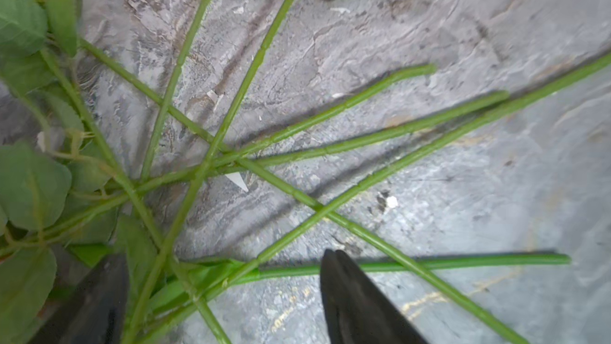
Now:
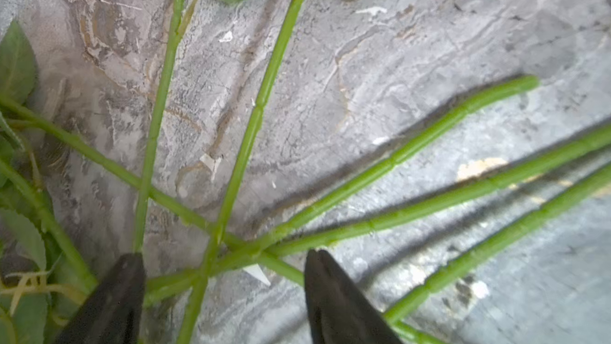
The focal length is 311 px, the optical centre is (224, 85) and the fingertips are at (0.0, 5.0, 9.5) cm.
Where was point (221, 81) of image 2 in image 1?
[231, 40]
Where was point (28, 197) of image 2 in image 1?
[70, 94]
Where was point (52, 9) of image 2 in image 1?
out of view
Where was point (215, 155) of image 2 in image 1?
[219, 92]
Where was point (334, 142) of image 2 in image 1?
[306, 93]
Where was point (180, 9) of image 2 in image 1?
out of view
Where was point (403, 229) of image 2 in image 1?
[346, 157]
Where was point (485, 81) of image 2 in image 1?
[406, 65]
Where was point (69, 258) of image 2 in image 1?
[99, 143]
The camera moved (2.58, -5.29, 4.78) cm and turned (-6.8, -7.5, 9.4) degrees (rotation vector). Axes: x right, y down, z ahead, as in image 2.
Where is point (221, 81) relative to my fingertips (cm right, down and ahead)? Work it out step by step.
Same point in image 1: (231, 40)
Lens distortion: small
Without the rotation = (231, 40) rotated by (6.8, 7.5, -9.4) degrees = (262, -3)
Parallax in y = -3 - 81 = -84 px
Pixels from centre = -3 - 85 = -88 px
Depth = (focal length × move down - pixels from centre × move ahead) / parallax = (311 × (-5.29) - (-88) × 4.78) / (-84) = (-1645.19 - (-420.64)) / (-84) = -1224.55 / (-84) = 14.6 cm
Right of the camera = (x - centre x) × depth / focal length = (221 - 224) × 14.6 / 311 = -0.1 cm
Down from the camera = (y - centre y) × depth / focal length = (81 - 85) × 14.6 / 311 = -0.2 cm
From the fingertips = (right, down, depth) - fingertips = (-0.1, -0.2, 14.6) - (0.0, 5.0, 9.5) = (-0.1, -5.2, 5.1) cm
Would closing now pinch that exact spot? no
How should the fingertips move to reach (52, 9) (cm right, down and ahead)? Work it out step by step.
Same point in image 1: out of view, so can't triangulate
Depth ≈ 17.5 cm
Right of the camera ≈ -9.7 cm
Down from the camera ≈ -4.0 cm
From the fingertips = (right, down, depth) - fingertips = (-9.7, -4.0, 17.5) - (0.0, 5.0, 9.5) = (-9.7, -9.0, 8.0) cm
Would closing now pinch that exact spot? no
